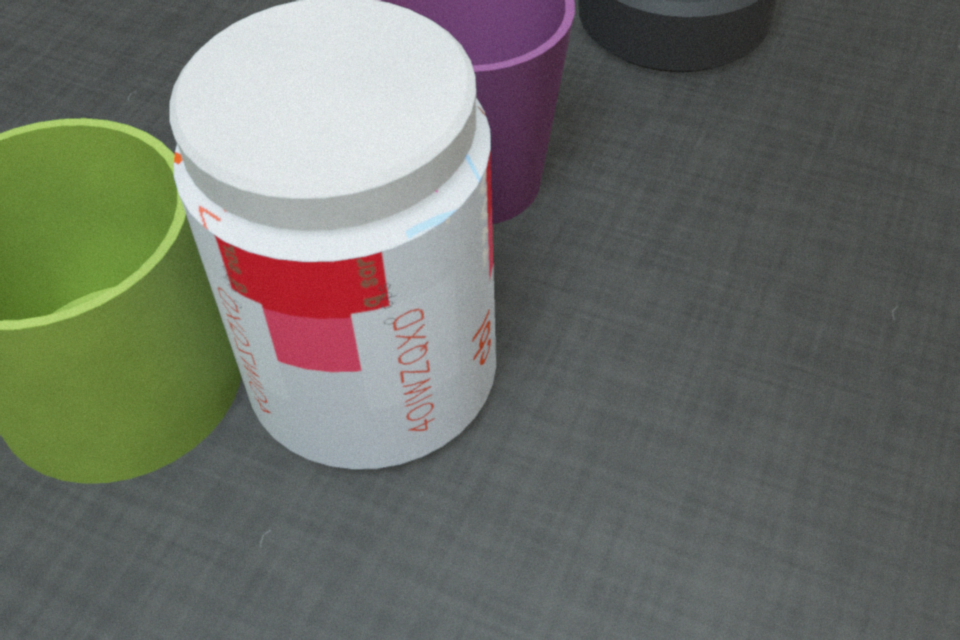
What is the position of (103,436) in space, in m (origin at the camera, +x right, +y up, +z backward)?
(-0.113, -0.035, -0.324)

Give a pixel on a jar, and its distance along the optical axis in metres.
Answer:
(344,224), 0.257 metres

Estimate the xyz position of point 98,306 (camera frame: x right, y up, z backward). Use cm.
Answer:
(-10.1, 0.4, -28.6)

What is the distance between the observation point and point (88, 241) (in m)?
0.371

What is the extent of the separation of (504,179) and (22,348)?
0.175 metres

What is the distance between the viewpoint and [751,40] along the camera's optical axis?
0.458m

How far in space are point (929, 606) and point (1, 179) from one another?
307 mm

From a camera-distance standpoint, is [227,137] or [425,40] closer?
[227,137]

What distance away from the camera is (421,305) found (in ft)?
0.937

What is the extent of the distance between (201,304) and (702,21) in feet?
0.783

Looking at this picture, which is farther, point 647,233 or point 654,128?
point 654,128

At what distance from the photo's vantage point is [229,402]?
14.15 inches

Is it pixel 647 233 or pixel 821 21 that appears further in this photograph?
pixel 821 21

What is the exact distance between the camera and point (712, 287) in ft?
1.271

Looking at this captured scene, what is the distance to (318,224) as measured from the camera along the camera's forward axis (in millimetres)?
256

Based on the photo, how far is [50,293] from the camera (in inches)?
14.86

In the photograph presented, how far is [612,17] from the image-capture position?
0.453m

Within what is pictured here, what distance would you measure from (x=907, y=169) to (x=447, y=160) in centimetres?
23.8
